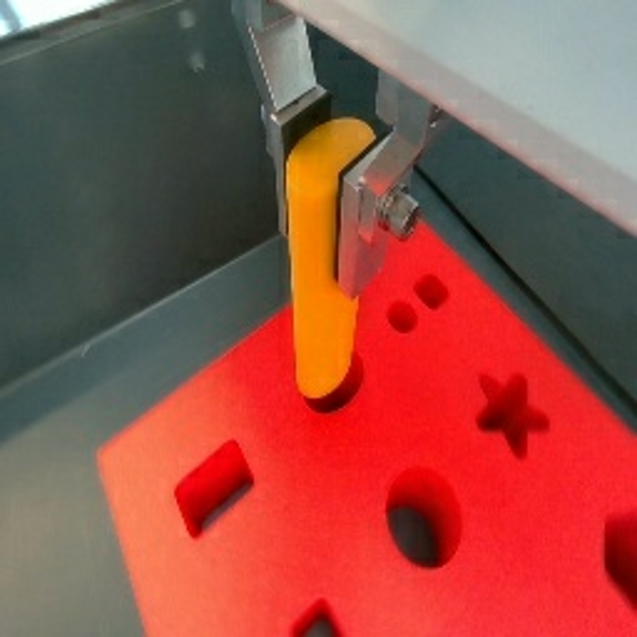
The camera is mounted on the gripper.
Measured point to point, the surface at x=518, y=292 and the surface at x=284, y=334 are 19.2 cm apart.
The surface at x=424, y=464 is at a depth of 19.3 cm.
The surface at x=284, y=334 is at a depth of 23.2 cm.
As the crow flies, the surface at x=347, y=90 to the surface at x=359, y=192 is 23.1 cm.
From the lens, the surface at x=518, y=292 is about 30.2 cm away.
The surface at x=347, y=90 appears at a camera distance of 31.6 cm.
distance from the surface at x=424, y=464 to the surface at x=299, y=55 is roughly 14.9 cm
